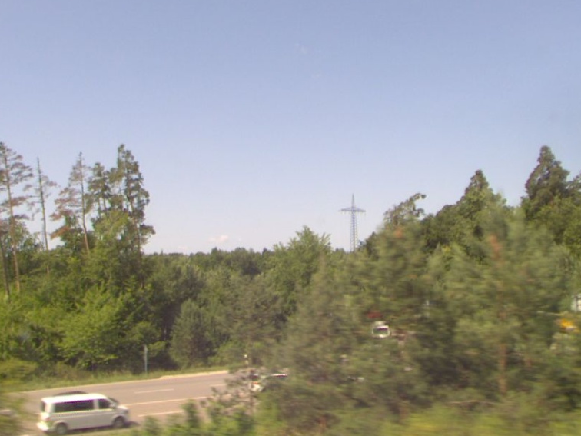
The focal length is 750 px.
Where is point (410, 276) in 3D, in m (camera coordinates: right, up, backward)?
(3.46, -1.66, -22.15)

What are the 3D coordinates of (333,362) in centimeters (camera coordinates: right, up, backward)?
(132, -431, -2319)

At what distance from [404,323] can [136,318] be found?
59863 mm

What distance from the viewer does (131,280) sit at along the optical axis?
7879 centimetres

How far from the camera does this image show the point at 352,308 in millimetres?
24253

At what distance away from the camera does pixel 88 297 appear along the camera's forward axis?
234 ft

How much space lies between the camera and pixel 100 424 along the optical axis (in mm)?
42787

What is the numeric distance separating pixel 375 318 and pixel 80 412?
2459cm

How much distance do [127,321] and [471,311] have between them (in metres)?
52.8

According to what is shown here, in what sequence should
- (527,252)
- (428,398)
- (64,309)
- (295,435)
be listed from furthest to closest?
(64,309), (527,252), (295,435), (428,398)

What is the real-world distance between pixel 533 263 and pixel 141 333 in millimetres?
54193

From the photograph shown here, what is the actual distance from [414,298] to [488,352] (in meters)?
3.25

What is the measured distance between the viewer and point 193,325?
75.8 m

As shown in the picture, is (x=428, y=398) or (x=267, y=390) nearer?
(x=428, y=398)

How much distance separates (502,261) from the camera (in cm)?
2464

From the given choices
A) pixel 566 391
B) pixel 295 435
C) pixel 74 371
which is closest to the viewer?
pixel 566 391

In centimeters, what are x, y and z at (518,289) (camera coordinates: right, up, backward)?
(707, -217, -2370)

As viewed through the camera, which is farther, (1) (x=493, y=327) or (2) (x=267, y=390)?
(2) (x=267, y=390)

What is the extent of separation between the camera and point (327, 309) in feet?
89.7

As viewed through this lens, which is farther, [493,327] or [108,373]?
[108,373]

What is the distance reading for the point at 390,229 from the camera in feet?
77.0

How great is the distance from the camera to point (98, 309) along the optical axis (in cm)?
7095

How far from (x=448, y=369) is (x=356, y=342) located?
339 cm
